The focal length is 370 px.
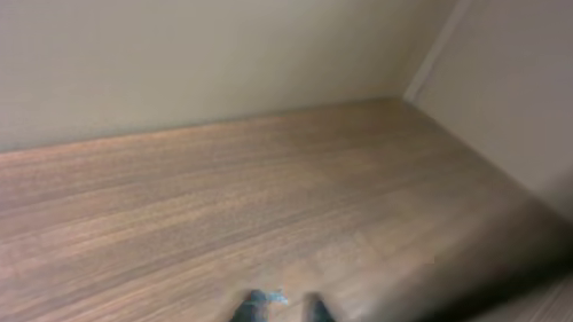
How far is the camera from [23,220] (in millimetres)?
386

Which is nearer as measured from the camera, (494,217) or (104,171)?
(104,171)

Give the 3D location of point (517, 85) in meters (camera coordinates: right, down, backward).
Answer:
(0.466, -0.152, -0.750)

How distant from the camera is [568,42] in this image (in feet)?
2.213

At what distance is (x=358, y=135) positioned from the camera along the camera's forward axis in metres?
0.743

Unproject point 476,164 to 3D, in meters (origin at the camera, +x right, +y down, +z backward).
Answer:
(0.413, 0.008, -0.805)

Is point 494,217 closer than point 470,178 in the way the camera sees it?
Yes

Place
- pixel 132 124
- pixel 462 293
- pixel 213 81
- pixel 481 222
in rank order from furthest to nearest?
pixel 481 222 → pixel 213 81 → pixel 132 124 → pixel 462 293

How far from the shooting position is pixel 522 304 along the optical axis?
1.667 feet

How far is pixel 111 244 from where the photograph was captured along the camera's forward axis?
1.297 ft

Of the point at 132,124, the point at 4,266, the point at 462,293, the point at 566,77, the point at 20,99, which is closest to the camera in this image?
the point at 4,266

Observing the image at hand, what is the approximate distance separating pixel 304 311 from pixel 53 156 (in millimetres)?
363

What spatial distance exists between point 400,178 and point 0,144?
0.596 m

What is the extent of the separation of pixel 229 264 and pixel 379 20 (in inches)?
21.62

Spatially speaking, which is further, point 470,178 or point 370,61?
point 370,61

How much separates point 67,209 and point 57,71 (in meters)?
0.161

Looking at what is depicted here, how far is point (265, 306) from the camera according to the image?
0.392m

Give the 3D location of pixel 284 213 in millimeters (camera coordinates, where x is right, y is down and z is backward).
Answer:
(-2, 73, -512)

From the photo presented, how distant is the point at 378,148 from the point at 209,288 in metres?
0.458

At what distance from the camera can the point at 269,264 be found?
0.438m

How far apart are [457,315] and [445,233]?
153mm

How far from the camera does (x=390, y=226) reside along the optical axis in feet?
1.825

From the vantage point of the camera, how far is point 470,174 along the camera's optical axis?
0.759 metres
